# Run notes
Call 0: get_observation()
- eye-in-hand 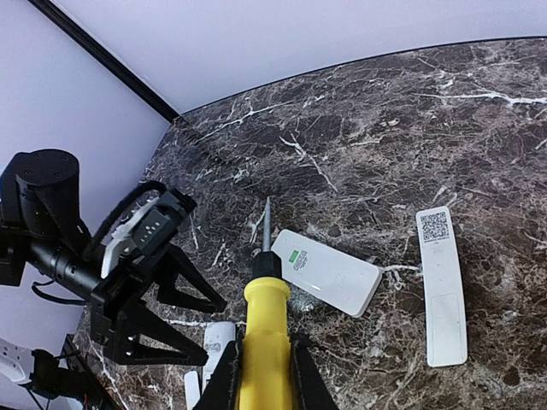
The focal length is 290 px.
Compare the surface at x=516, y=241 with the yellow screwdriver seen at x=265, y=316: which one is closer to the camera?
the yellow screwdriver seen at x=265, y=316
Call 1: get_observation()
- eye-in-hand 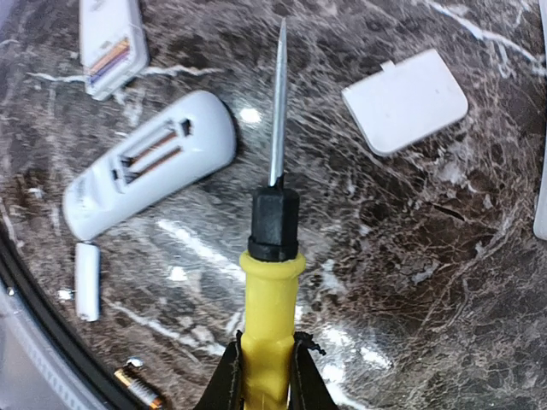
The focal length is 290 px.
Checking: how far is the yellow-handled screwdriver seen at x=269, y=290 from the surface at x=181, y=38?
173 mm
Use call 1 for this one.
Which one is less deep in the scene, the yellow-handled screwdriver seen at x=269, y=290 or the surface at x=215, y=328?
the yellow-handled screwdriver seen at x=269, y=290
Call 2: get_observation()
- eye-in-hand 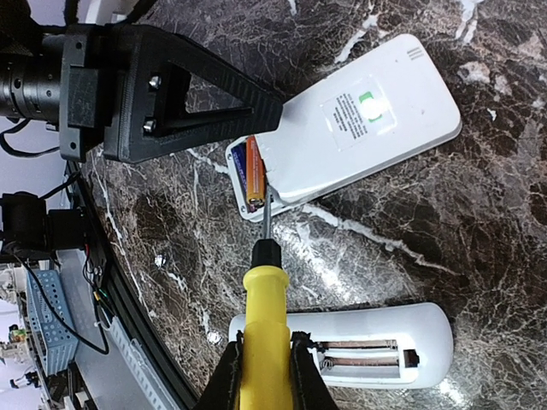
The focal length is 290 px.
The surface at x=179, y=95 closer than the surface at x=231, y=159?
yes
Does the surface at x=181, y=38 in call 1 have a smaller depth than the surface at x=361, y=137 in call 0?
yes
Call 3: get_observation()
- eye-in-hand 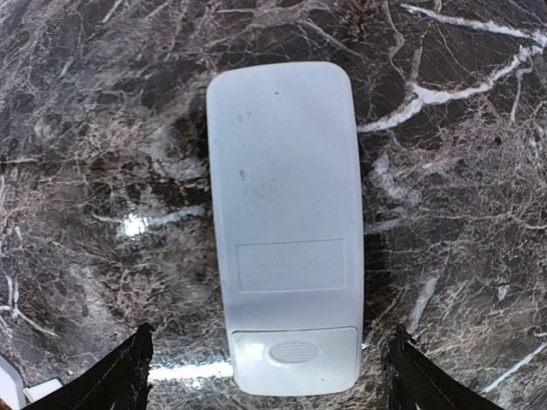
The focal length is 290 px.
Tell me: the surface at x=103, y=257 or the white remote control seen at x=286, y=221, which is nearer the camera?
the white remote control seen at x=286, y=221
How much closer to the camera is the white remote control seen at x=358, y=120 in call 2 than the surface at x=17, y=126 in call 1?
116 mm
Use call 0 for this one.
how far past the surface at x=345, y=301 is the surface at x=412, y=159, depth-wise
50 mm
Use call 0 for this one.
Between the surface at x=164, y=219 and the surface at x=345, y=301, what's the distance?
186 mm
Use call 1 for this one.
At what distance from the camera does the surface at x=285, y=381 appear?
71 mm
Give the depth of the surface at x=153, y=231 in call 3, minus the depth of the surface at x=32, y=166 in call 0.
-54 mm
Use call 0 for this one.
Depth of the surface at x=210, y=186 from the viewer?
530 mm
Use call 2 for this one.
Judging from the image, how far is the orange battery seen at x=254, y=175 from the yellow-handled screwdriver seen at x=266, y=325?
95 mm
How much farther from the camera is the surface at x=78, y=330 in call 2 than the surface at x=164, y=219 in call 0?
315 mm
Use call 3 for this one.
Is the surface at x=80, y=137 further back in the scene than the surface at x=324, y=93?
yes
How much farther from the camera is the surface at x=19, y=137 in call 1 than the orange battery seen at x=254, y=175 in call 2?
76 mm
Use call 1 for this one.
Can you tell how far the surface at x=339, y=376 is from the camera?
138 mm
